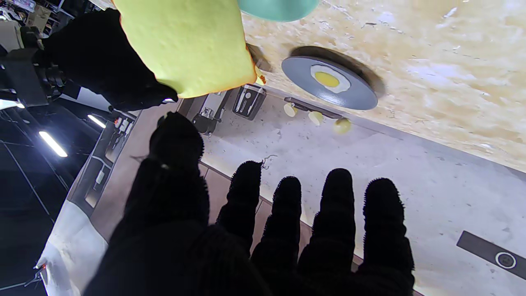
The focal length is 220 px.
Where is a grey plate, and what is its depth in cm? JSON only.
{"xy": [356, 99], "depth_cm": 41.6}
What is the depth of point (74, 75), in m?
0.23
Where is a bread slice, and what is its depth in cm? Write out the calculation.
Location: (185, 34)
Edge pixels: (137, 53), (242, 26)
Span in pixels = sqrt((242 - 137)**2 + (53 - 26)**2) = 108 px
Real span ~ 10.0 cm
Depth = focal length * real span / span in pixels = 220 * 10.0 / 108 = 20.4 cm
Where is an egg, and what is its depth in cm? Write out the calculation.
Location: (329, 78)
Edge pixels: (310, 68), (347, 89)
Span in pixels = sqrt((347 - 310)**2 + (89 - 68)**2) = 43 px
Real span ~ 7.8 cm
Depth = focal length * real span / span in pixels = 220 * 7.8 / 43 = 39.9 cm
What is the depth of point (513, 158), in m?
0.37
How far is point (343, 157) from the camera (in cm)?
61.2
